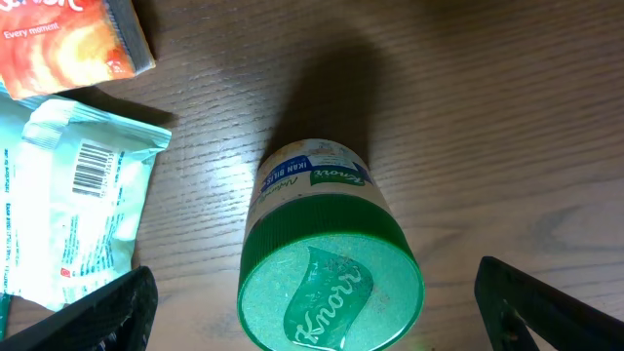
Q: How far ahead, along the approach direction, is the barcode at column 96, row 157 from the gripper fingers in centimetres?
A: 6.0 cm.
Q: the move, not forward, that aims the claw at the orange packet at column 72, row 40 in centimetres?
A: 8.7 cm left, then 6.8 cm up.
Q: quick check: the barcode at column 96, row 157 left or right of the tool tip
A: Left.
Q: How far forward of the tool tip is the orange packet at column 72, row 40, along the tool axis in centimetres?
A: 5.2 cm.
